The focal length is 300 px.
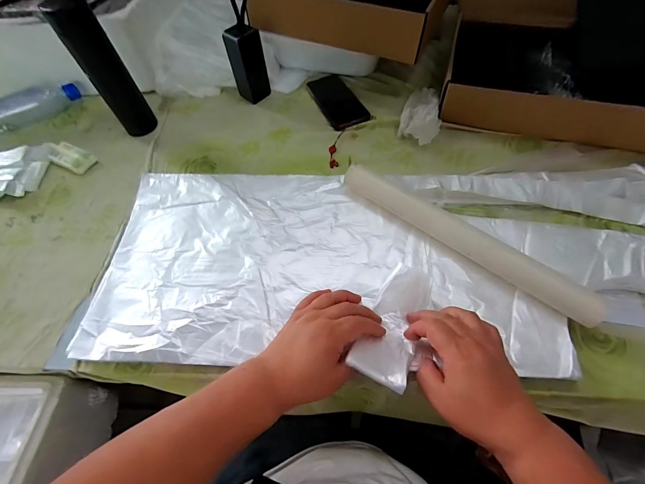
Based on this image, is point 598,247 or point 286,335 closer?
point 286,335

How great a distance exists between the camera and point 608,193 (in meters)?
0.460

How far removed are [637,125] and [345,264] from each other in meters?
0.518

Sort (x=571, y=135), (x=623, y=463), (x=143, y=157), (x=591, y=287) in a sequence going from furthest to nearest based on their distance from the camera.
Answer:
(x=623, y=463), (x=143, y=157), (x=571, y=135), (x=591, y=287)

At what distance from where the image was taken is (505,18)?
0.638 meters

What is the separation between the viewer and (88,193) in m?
0.559

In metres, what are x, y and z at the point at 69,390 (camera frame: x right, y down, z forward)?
(-0.377, 0.221, 0.454)

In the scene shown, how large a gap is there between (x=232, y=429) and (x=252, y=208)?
0.309 m

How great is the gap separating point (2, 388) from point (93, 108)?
571 mm

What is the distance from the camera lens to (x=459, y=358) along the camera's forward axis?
0.966 ft

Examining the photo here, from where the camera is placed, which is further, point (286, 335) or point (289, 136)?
point (289, 136)

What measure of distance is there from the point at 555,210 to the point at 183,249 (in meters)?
0.578

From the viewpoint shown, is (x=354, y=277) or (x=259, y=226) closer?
(x=354, y=277)

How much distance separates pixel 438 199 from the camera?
489mm

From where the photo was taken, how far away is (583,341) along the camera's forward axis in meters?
0.371

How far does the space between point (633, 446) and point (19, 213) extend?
4.308 ft

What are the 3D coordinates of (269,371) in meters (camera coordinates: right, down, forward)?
(-0.053, 0.129, 0.305)

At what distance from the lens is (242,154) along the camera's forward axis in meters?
0.577

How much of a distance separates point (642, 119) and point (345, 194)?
1.569 feet

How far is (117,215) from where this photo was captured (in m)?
0.530

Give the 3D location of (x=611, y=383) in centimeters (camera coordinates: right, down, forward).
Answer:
(32.4, 15.8, 34.3)

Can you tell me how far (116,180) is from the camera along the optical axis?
0.564m

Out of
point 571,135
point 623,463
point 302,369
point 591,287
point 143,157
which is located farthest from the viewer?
point 623,463
